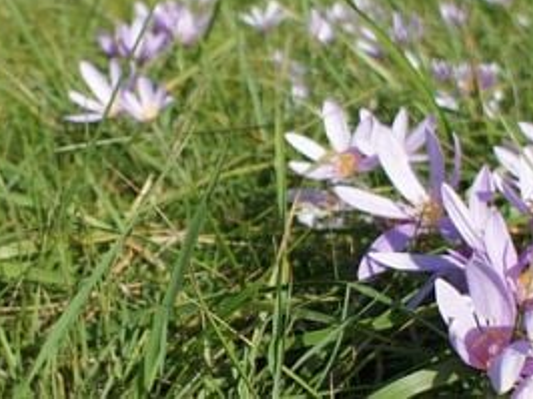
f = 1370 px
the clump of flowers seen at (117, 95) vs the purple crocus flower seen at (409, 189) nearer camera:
the purple crocus flower
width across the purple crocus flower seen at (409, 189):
2.5in
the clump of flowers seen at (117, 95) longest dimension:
3.0in
